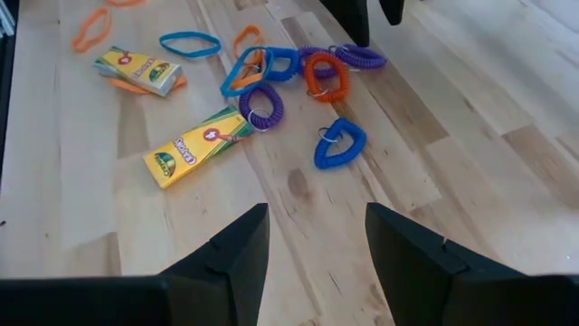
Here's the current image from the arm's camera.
> Is the yellow crayon box at (x=172, y=161) less than 10 inches from the gripper's fingertips?
Options: Yes | No
Yes
